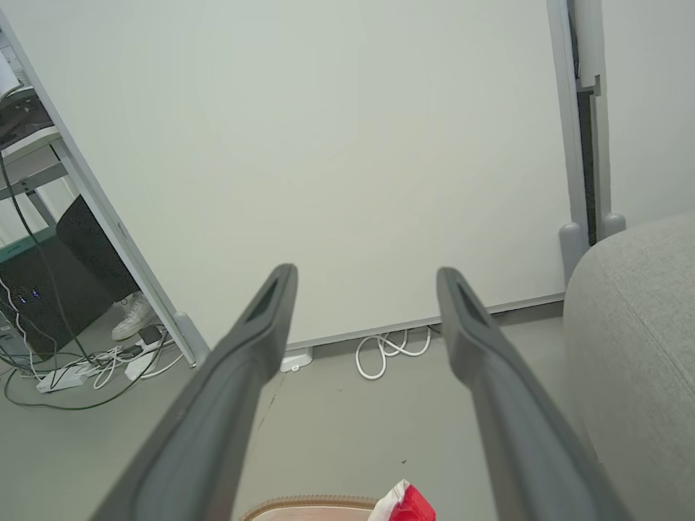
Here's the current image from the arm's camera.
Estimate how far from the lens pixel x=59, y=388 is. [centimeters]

approximately 136.2 centimeters

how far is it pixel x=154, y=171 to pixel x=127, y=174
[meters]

approximately 0.067 meters

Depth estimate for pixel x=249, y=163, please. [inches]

approximately 29.1 inches

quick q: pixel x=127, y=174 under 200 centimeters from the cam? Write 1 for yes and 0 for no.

1

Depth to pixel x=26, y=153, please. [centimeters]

approximately 90.6 centimeters

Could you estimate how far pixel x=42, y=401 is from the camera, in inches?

approximately 52.4 inches

